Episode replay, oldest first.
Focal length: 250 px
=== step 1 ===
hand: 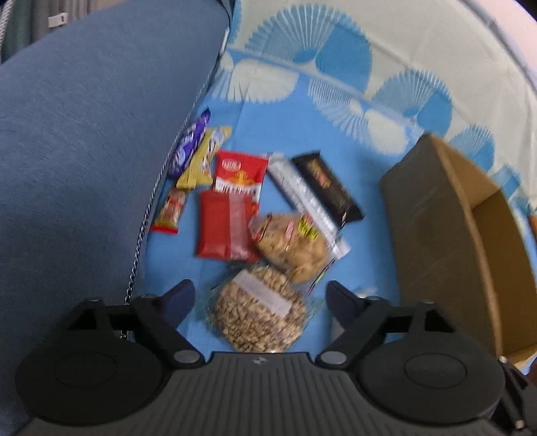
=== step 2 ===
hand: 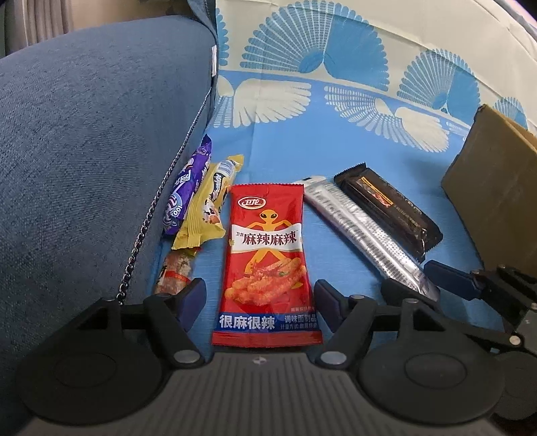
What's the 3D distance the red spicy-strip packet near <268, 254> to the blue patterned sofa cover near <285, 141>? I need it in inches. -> Roughly 7.2 in
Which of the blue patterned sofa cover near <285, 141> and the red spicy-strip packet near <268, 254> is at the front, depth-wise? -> The red spicy-strip packet
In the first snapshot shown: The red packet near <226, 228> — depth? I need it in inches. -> Roughly 9.6 in
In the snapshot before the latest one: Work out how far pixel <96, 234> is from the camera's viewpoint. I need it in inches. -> Roughly 4.5 in
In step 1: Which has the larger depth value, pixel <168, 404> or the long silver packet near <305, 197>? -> The long silver packet near <305, 197>
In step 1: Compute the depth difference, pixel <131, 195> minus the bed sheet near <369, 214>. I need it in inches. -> Roughly -7.6 in
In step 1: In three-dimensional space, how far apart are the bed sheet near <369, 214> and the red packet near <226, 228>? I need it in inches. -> Roughly 8.7 in
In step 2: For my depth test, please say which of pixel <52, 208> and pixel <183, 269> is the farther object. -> Pixel <183, 269>
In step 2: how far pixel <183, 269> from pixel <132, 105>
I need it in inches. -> Roughly 4.5 in
